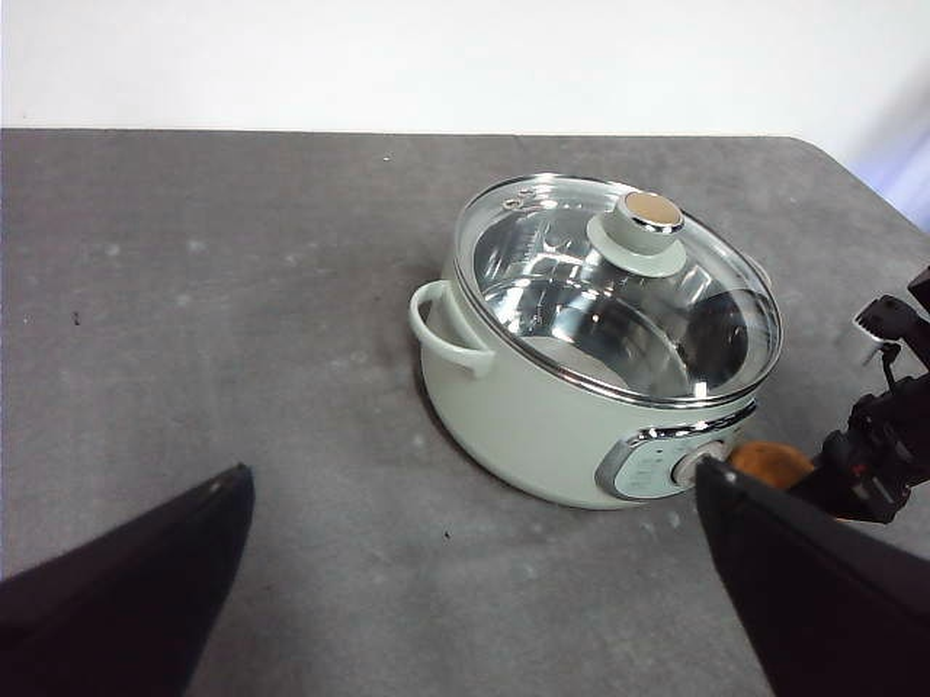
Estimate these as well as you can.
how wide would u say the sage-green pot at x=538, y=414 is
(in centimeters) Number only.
21

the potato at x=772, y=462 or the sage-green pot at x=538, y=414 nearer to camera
sage-green pot

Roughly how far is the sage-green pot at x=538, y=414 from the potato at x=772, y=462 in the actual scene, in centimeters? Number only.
21

